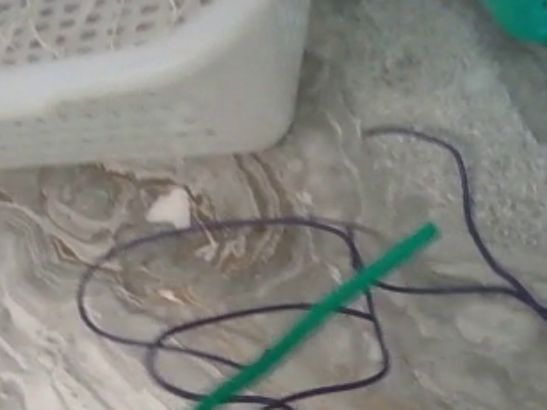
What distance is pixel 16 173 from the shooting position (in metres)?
0.326

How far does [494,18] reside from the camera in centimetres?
26.7

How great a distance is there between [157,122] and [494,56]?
0.125 meters

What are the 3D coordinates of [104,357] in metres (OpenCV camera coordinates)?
(-0.066, 0.059, 0.264)

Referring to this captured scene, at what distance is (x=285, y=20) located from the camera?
0.764 feet

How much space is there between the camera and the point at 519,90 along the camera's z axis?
0.250 metres

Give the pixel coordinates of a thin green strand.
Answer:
(269, 357)

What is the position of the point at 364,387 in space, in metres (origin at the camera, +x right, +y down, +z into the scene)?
(0.030, 0.060, 0.223)

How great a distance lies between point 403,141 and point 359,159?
17 millimetres

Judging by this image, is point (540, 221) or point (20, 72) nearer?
point (20, 72)

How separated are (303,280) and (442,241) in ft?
0.164

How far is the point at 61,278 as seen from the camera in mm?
289

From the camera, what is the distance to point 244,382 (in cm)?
23.9

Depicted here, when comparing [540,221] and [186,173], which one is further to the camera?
[186,173]

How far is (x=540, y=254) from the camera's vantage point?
0.222 meters

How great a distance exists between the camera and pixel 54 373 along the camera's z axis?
269mm

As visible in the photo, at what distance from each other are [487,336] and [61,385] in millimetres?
161

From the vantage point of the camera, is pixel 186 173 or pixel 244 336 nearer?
pixel 244 336
